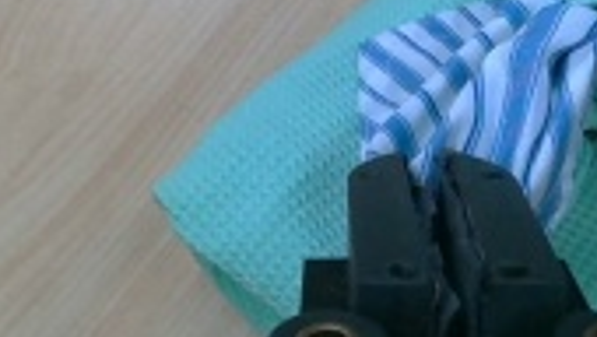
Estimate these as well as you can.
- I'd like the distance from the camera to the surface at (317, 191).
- Around 7.0 inches.
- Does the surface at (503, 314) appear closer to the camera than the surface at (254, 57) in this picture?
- Yes.
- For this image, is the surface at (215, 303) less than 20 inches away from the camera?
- Yes.
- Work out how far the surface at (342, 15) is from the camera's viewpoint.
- Around 8.2 inches.
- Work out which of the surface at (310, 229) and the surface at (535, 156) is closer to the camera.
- The surface at (535, 156).
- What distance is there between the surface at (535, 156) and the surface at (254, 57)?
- Around 4.4 inches.
